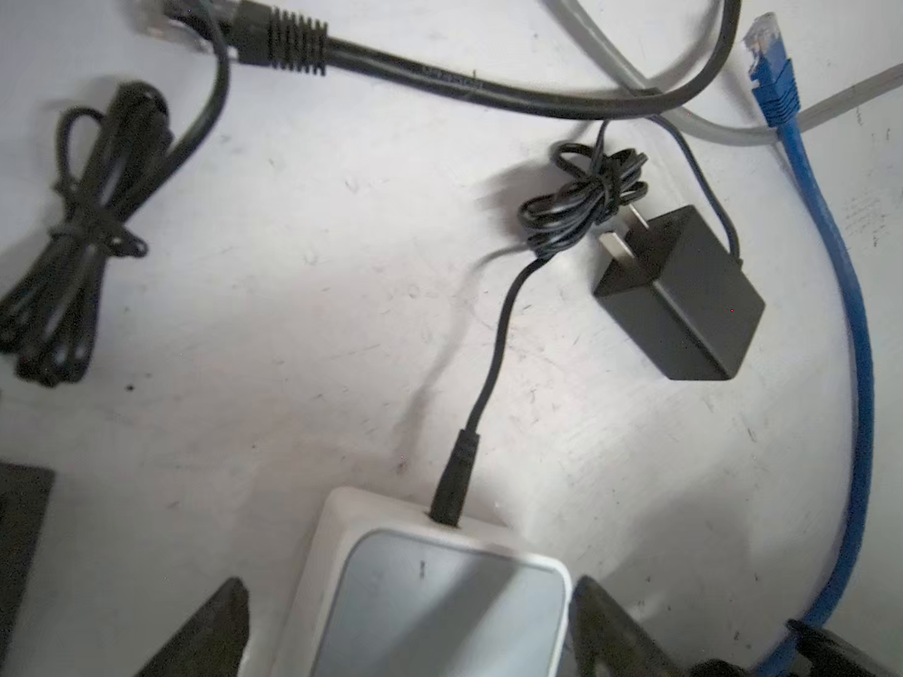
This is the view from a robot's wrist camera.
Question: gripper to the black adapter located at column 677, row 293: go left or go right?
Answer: right

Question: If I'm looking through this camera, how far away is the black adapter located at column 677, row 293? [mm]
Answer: 132 millimetres

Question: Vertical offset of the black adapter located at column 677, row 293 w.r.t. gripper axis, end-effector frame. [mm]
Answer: up: 46 millimetres

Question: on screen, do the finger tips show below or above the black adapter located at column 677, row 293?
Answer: below

